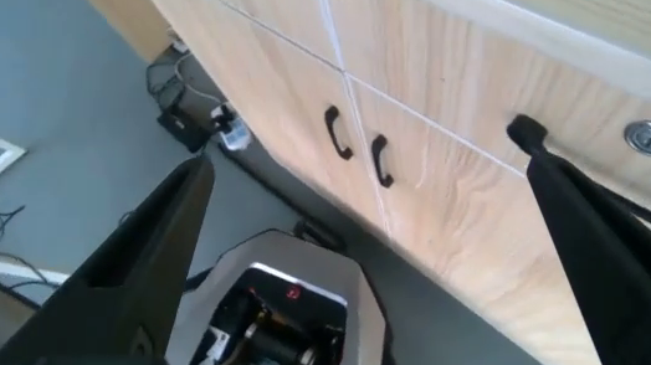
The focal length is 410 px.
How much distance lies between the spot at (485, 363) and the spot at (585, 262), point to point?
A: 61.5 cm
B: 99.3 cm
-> B
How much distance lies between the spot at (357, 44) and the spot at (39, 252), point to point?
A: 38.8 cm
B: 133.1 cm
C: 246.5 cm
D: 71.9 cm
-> B
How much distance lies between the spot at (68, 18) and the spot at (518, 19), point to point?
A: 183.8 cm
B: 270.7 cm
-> A
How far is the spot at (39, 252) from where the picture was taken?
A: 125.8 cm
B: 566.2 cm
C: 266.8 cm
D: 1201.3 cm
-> A
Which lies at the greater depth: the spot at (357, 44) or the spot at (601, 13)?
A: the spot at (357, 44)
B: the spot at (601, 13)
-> A
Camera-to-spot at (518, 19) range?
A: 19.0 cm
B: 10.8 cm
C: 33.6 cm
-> A
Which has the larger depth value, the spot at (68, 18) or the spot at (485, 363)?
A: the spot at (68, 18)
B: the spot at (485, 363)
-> A
